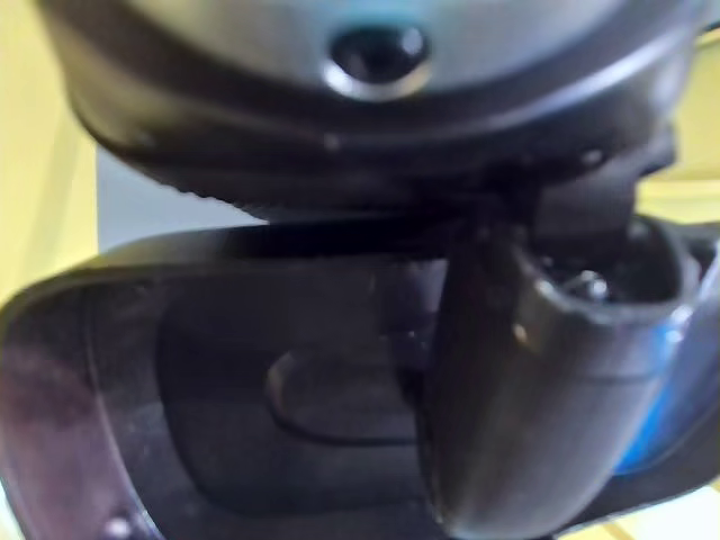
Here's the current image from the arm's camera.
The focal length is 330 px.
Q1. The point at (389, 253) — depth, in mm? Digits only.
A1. 71

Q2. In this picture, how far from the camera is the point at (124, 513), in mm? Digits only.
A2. 127

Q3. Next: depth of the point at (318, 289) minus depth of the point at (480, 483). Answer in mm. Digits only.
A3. 51

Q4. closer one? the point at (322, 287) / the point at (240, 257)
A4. point at (240, 257)

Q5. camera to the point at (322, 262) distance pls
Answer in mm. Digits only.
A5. 72

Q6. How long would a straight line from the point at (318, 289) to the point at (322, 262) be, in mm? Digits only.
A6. 44

